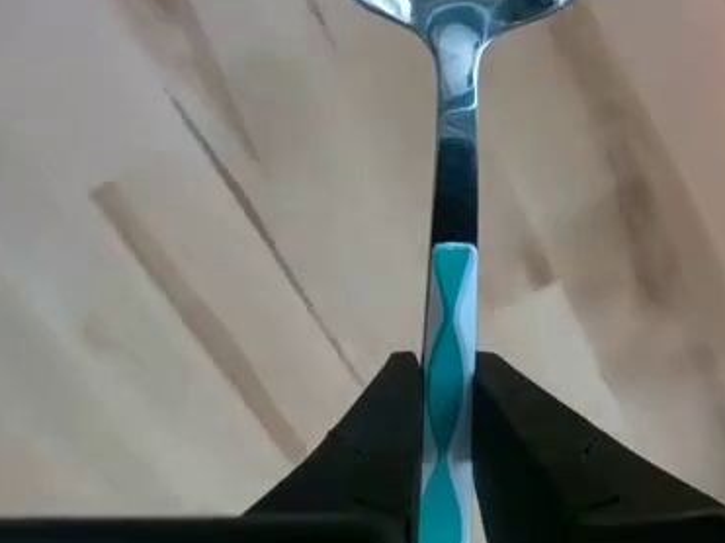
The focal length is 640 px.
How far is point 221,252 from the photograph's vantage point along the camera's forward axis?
0.757 ft

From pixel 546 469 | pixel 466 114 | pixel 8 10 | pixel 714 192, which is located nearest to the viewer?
pixel 546 469

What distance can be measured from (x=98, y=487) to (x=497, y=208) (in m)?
0.200

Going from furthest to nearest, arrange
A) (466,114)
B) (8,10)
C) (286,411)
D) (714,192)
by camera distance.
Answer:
(286,411) > (714,192) > (8,10) > (466,114)

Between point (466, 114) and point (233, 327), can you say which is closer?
point (466, 114)

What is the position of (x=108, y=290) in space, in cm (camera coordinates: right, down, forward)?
(-9.2, 0.7, 23.7)

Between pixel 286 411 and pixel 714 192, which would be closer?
pixel 714 192

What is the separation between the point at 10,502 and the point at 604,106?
283mm

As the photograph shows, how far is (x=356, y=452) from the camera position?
0.069m

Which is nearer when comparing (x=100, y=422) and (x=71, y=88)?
(x=71, y=88)

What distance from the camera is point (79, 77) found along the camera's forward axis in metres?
0.209

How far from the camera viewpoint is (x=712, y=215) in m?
0.225

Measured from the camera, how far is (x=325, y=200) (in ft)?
0.733

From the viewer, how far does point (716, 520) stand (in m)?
0.043

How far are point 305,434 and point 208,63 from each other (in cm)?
14.6

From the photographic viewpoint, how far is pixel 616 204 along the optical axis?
224mm

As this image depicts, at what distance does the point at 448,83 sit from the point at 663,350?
19.8 cm

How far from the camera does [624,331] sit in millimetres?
243

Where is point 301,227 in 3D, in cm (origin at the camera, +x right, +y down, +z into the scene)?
(-2.1, -1.6, 22.7)

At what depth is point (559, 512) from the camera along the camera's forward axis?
0.066 m

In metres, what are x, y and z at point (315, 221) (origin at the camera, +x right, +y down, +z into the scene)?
(-0.016, -0.018, 0.227)

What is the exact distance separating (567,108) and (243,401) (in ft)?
0.536
